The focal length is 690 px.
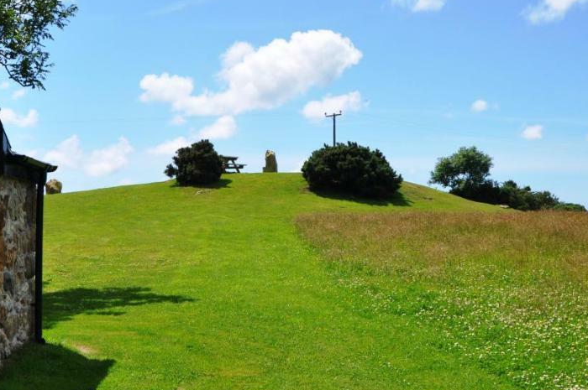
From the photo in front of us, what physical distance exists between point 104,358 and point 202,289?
8.04 m

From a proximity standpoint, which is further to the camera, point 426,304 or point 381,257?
point 381,257

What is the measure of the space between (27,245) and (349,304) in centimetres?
821

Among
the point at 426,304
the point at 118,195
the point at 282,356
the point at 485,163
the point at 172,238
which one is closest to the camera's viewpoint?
the point at 282,356

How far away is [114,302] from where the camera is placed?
17.8m

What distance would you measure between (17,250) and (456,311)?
901cm

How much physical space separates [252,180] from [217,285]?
29965 mm

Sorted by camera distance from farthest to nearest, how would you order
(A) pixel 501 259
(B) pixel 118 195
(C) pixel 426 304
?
(B) pixel 118 195
(A) pixel 501 259
(C) pixel 426 304

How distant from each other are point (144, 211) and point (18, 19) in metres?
19.9

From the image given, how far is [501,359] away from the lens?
461 inches

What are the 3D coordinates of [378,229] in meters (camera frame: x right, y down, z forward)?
(3.36, 1.40, 28.10)

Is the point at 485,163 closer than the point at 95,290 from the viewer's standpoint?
No

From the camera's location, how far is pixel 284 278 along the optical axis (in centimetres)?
2061

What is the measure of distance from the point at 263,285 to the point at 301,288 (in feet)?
4.13

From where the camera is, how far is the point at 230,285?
65.0 feet

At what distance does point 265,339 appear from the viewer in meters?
13.7

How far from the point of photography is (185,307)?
55.0 ft

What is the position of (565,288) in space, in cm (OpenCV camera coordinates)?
(588, 203, 1545)

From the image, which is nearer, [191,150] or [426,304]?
[426,304]

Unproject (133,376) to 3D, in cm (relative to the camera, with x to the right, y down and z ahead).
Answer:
(-245, 276, 1030)

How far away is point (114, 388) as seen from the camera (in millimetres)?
9618

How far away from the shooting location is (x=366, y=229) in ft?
93.6

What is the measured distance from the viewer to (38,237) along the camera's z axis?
11.6 m
